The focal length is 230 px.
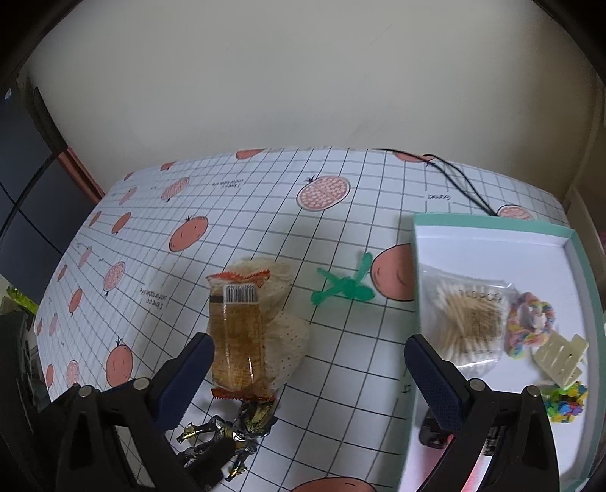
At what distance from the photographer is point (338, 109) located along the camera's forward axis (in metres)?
0.338

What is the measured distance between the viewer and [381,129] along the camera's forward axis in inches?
13.40

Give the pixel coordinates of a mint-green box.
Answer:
(580, 288)

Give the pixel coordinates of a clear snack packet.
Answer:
[237,341]

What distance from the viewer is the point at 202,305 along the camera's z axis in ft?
0.752

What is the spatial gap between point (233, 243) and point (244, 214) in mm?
48

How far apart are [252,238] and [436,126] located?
1.124 feet

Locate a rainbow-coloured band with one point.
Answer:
(530, 322)

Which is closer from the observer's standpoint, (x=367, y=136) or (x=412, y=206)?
(x=412, y=206)

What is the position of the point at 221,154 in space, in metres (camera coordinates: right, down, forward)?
(-0.180, -0.234, 0.424)

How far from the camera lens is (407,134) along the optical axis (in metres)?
0.327

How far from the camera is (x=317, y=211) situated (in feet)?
0.869

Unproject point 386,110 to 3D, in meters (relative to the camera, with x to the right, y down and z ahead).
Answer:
(0.133, -0.259, 0.307)

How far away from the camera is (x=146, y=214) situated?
0.385m

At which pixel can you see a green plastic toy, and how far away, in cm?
(343, 290), 19.9 cm

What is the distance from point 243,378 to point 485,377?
184 millimetres

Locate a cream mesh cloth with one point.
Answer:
(290,341)

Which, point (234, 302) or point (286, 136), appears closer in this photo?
point (234, 302)

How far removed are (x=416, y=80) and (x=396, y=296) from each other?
326mm

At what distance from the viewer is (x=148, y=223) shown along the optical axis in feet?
1.179

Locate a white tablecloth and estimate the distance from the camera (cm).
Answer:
[341, 360], 17.1 cm

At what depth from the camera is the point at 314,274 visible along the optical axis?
8.68 inches

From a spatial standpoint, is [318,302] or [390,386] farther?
[318,302]
